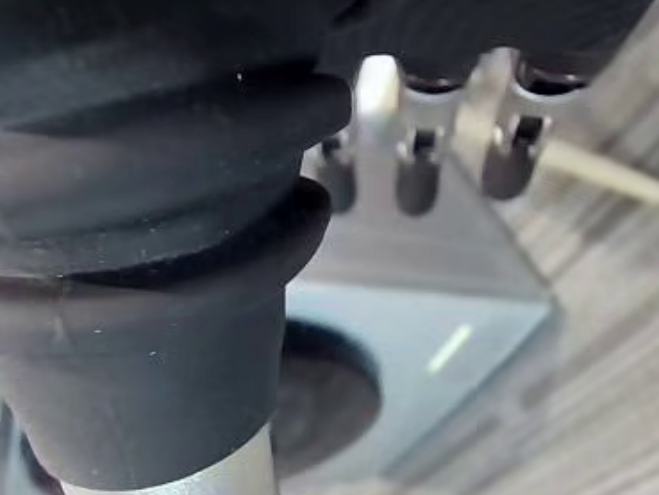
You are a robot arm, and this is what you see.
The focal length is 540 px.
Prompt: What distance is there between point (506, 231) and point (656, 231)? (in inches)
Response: 8.1

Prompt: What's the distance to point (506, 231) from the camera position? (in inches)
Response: 32.3

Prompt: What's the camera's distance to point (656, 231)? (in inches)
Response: 26.7

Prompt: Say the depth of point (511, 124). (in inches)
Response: 5.5

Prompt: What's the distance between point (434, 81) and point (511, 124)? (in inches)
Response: 1.8

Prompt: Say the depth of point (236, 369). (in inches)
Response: 3.2

